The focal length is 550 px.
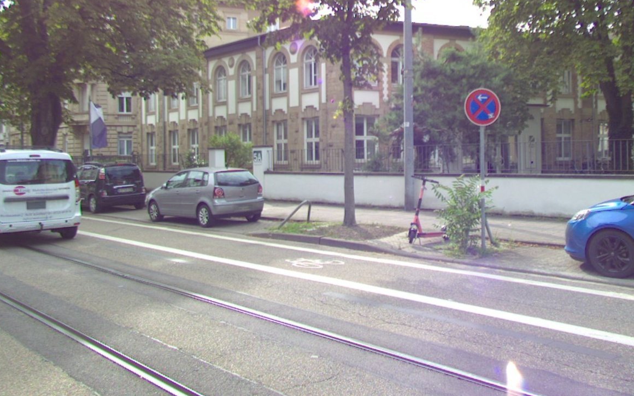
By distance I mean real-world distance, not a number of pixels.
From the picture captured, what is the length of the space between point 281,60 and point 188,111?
29.1 ft

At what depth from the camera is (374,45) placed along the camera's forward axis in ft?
35.1

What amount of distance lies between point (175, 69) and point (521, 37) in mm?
14574

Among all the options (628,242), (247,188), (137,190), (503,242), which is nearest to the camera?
(628,242)

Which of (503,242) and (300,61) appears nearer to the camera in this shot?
(503,242)

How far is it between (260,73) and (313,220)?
17.4 meters

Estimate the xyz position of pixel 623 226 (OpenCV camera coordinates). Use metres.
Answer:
(3.88, 0.37, 6.65)

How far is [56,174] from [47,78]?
44.1 feet

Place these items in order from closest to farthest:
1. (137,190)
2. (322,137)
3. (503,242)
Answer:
(503,242)
(137,190)
(322,137)

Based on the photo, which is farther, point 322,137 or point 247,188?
point 322,137

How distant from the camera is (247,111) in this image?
101 feet

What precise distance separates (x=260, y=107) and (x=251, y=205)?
16430mm

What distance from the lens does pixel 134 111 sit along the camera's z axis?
4881cm

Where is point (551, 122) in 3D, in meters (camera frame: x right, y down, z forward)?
(12.84, -3.98, 28.72)

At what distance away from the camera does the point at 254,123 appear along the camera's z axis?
99.1 feet

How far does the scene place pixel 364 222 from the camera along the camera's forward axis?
1318 cm

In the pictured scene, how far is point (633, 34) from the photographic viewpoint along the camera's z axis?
17479 millimetres

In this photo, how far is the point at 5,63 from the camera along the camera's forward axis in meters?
24.0

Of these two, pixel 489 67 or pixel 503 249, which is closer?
pixel 503 249

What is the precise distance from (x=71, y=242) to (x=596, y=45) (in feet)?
56.5

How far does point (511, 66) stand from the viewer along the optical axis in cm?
2029

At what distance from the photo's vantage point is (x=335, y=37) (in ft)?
36.1

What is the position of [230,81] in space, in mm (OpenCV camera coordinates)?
(-4939, -6544, 31687)
